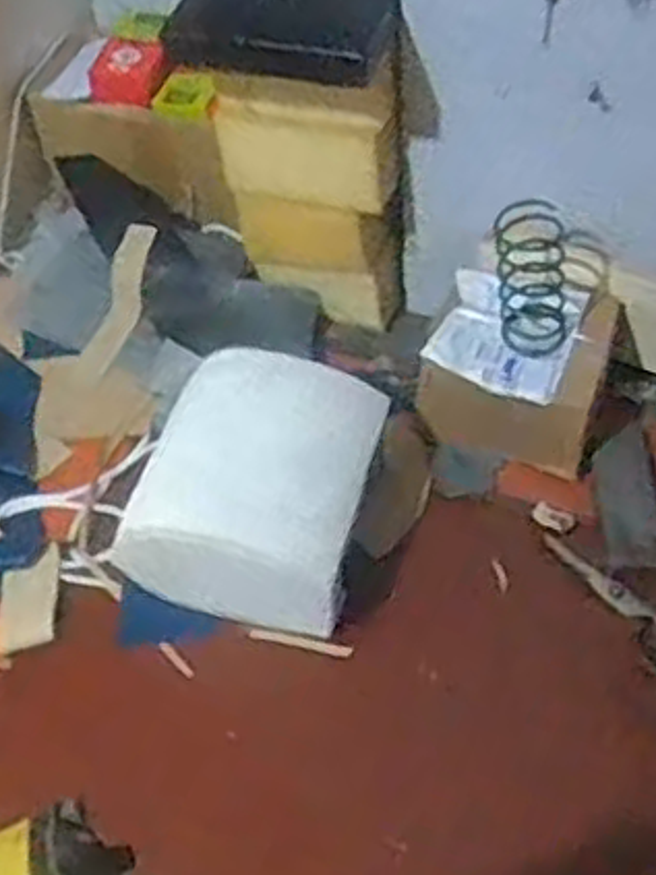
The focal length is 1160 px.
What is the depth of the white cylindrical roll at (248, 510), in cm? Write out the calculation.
Endpoints: (280, 353), (215, 617)
Physical size ≈ 21.6 cm
Apparent size = √((280 - 215)² + (617 - 353)²) = 272 px
Distance = focal length × physical size / apparent size = 1160 × 21.6 / 272 = 92.1 cm
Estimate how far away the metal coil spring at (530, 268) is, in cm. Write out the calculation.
Endpoints: (528, 198), (531, 357)
Physical size ≈ 13.3 cm
Apparent size = √((531 - 528)² + (357 - 198)²) = 159 px
Distance = focal length × physical size / apparent size = 1160 × 13.3 / 159 = 97.0 cm
